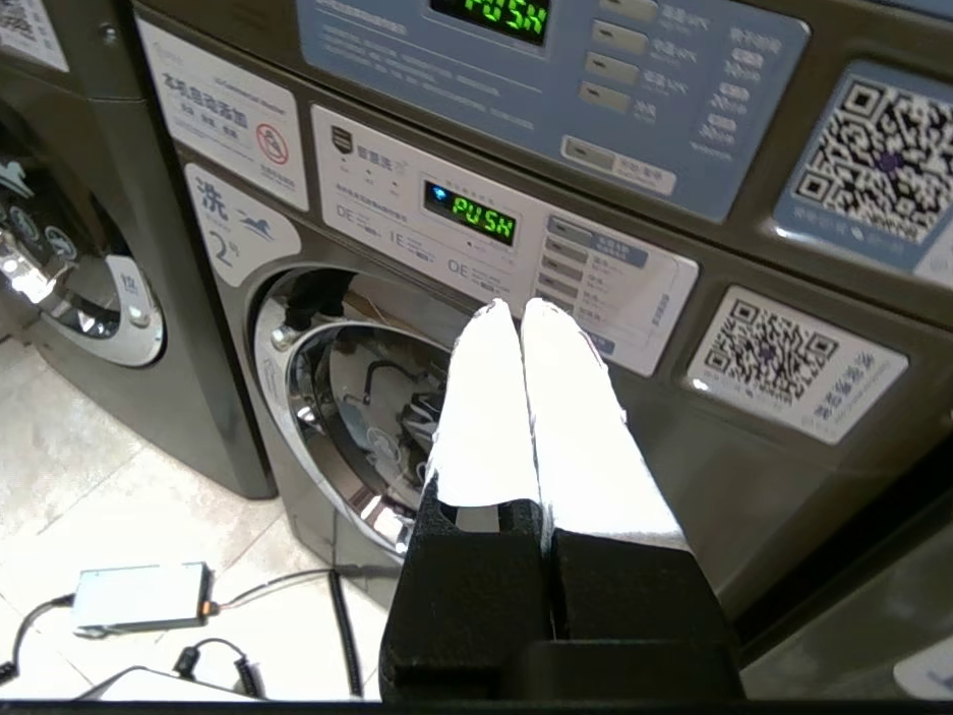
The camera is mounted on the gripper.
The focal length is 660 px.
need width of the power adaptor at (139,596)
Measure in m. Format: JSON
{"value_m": 0.108}
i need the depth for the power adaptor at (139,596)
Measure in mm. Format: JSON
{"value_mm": 1127}
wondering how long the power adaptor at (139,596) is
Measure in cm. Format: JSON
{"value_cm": 22.9}
